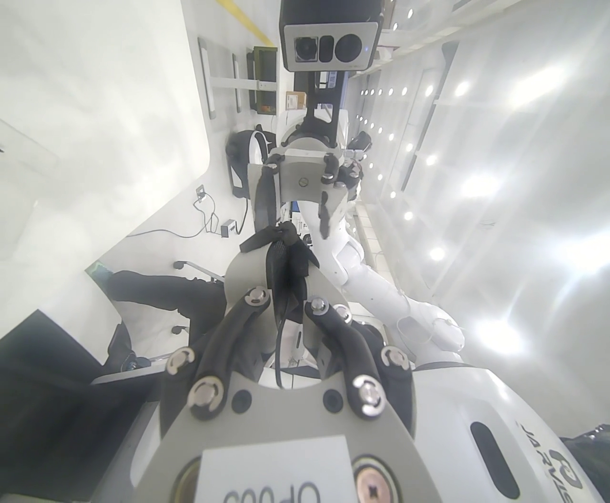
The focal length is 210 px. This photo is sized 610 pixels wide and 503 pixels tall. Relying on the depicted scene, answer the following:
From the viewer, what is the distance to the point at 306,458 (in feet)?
0.156

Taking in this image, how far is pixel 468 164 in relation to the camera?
380.7 centimetres

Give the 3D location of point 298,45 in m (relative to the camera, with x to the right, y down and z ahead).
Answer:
(0.004, -0.142, 0.147)

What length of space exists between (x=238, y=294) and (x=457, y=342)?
558 mm

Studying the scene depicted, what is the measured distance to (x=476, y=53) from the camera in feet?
12.380

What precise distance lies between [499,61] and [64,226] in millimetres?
5635

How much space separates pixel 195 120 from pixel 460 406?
69.1 cm

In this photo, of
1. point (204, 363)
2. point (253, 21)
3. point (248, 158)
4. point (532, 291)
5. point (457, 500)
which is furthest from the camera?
point (532, 291)

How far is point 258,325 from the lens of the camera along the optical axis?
0.087m

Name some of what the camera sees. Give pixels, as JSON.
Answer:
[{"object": "zip tie", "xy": [279, 340]}]

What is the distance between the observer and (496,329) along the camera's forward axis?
3.178 m

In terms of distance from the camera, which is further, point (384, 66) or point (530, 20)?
point (384, 66)

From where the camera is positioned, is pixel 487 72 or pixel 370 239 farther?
pixel 370 239

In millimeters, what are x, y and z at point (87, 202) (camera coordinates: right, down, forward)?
(-242, -56, 249)

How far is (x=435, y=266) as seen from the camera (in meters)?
4.370

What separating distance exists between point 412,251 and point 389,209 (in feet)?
4.888

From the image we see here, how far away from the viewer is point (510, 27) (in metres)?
3.278

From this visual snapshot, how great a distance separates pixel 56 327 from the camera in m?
0.496
